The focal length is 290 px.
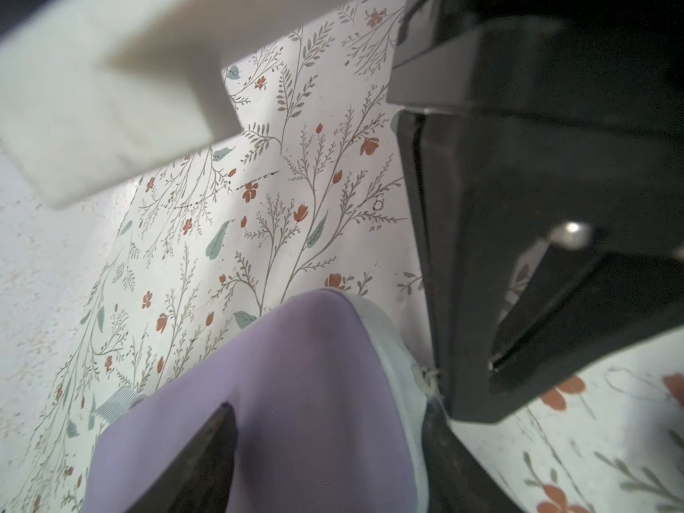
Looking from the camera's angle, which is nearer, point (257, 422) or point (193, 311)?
point (257, 422)

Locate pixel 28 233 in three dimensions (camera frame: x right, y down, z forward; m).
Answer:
(-0.346, -0.024, 0.302)

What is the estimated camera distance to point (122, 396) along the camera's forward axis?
0.240 metres

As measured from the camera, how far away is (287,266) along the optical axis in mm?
171

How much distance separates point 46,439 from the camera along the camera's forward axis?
0.304 meters

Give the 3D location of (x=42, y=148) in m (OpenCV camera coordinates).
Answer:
(-0.046, -0.016, 0.042)

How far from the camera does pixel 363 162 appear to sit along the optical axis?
0.159 meters

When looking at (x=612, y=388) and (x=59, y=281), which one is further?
(x=59, y=281)

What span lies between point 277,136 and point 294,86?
0.131 feet

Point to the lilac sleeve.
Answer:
[304,399]

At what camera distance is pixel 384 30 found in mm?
177

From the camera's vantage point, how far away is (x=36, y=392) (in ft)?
1.062

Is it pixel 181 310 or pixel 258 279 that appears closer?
pixel 258 279

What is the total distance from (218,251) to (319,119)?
0.386 feet

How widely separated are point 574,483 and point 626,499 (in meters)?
0.010

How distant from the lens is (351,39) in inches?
7.60

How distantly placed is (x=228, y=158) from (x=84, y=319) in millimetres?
277

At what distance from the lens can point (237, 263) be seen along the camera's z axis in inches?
7.89
